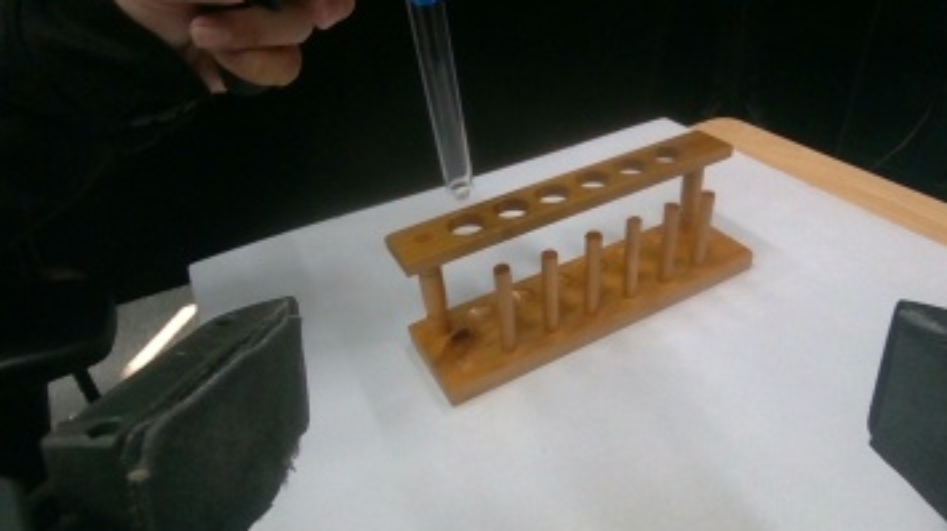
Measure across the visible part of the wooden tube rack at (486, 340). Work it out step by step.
Actual size ~ 10.5 cm
Opposite edges: (548, 178), (602, 335)
Size in pixels = sqrt((602 - 548)**2 + (335 - 178)**2) = 166 px
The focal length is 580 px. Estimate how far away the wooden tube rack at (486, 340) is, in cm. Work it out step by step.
Distance from the camera = focal length * actual size / size in pixels = 580 * 10.5 / 166 = 36.7 cm
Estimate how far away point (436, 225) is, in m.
0.336
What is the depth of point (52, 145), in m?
0.302
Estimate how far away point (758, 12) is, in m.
1.415
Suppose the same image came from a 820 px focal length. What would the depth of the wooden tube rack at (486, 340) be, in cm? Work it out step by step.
Distance from the camera = focal length * actual size / size in pixels = 820 * 10.5 / 166 = 51.9 cm
